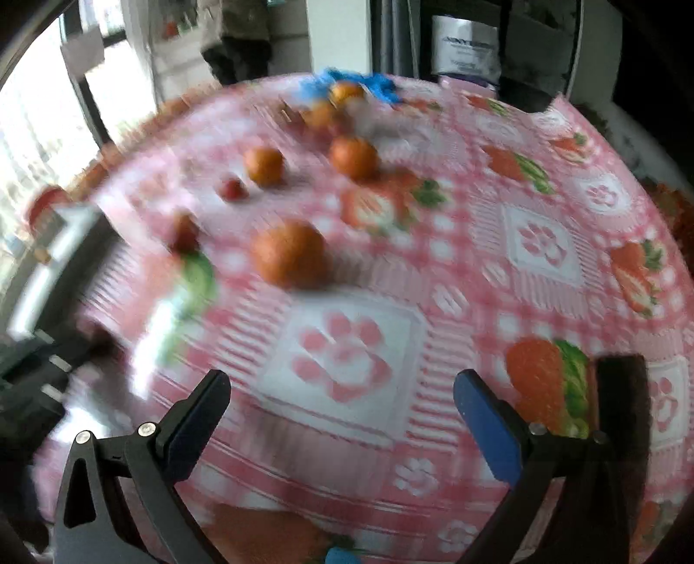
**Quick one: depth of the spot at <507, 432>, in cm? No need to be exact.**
approximately 6 cm

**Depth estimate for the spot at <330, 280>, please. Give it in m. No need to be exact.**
approximately 0.15 m

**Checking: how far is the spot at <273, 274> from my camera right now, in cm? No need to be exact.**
approximately 13 cm

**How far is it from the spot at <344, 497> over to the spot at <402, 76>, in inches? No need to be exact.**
approximately 52 in

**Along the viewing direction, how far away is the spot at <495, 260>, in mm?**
approximately 156 mm

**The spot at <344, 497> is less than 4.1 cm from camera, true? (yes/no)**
no

